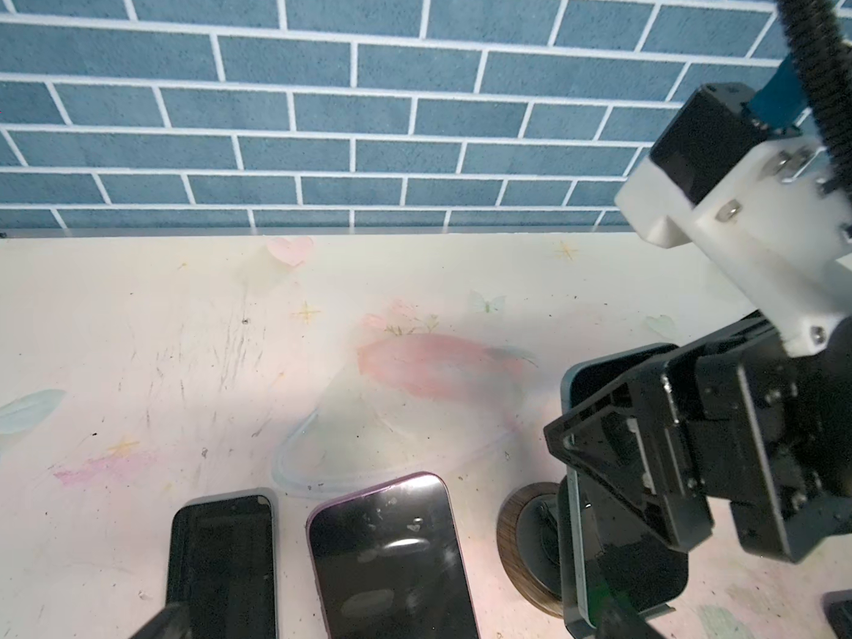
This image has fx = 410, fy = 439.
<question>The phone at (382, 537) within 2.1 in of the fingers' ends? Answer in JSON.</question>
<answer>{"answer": false}</answer>
